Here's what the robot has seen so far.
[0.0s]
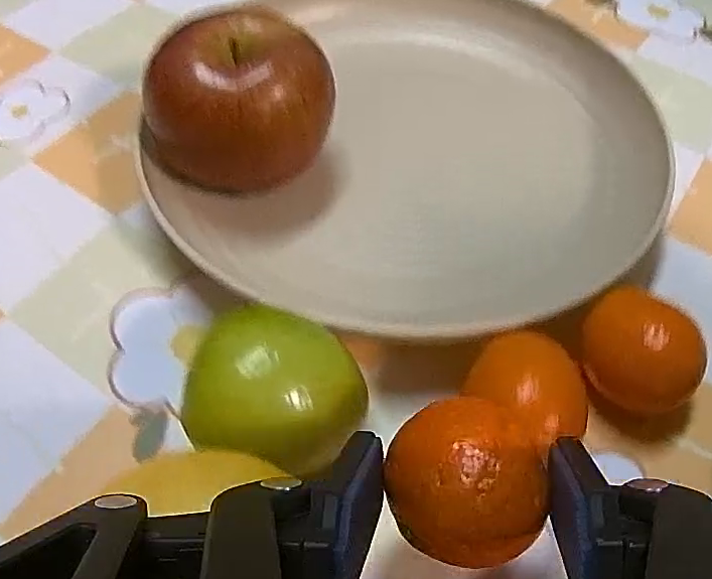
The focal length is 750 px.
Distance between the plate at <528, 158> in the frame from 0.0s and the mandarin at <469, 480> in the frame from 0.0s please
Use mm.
172
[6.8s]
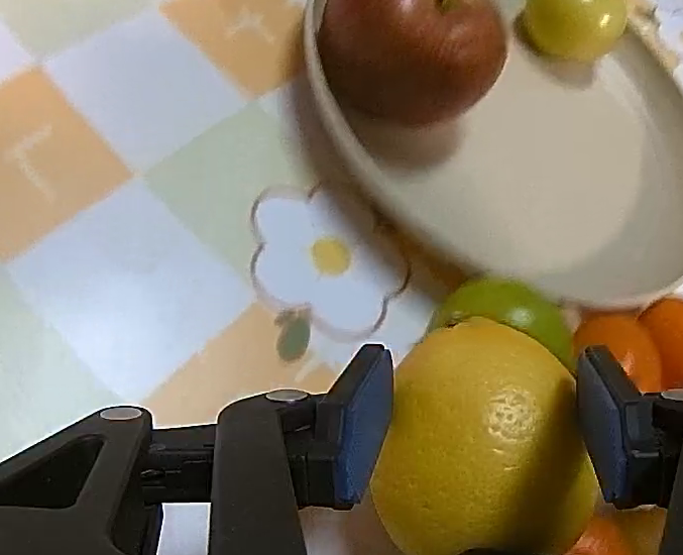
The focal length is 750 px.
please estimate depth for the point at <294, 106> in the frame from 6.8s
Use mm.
273
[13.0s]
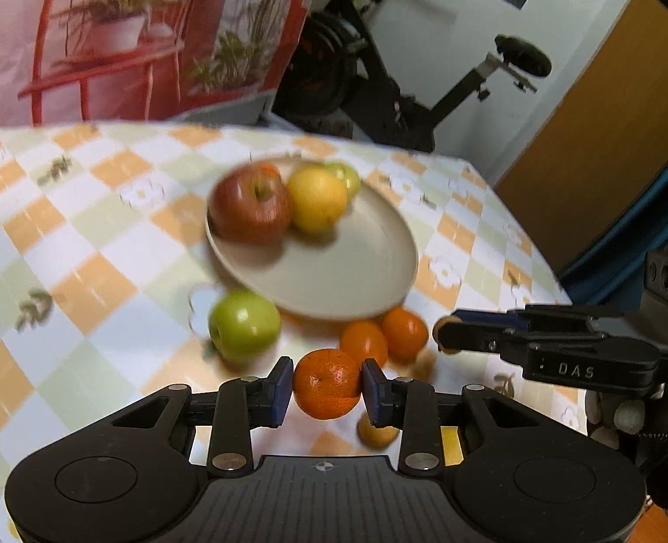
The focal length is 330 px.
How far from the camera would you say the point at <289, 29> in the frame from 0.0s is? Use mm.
241
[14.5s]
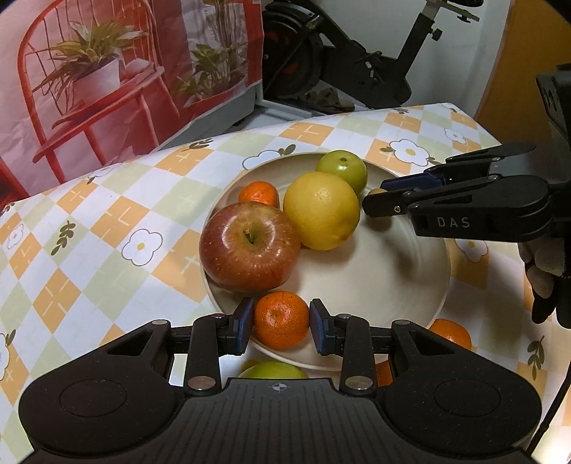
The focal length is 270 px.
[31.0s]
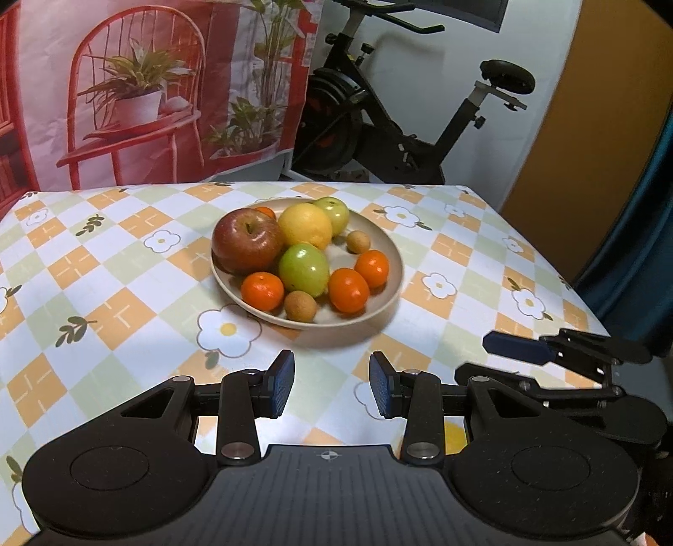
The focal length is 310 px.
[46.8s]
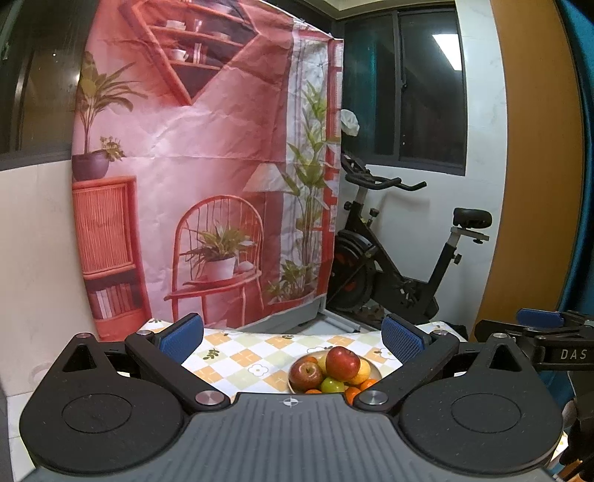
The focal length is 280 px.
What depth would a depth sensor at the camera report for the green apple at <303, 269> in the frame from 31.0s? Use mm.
268
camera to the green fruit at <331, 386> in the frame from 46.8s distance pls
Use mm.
470
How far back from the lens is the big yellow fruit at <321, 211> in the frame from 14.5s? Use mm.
176
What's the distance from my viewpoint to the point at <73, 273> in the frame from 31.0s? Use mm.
258
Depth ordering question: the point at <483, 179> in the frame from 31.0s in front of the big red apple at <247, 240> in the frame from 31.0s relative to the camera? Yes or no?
No
